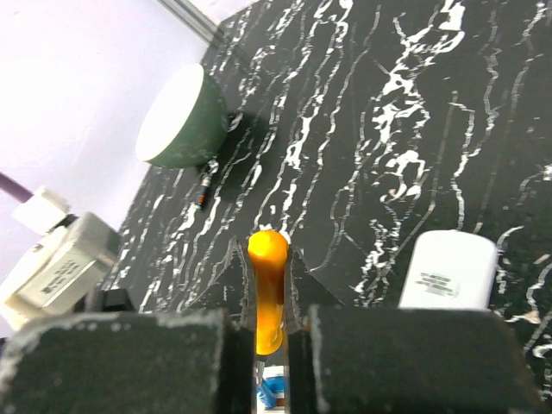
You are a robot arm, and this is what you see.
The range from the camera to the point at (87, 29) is 23 in.
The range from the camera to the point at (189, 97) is 19 in.
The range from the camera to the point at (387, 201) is 10 in.
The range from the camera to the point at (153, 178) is 24 in.
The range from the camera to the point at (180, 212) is 19 in.
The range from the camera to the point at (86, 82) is 24 in.
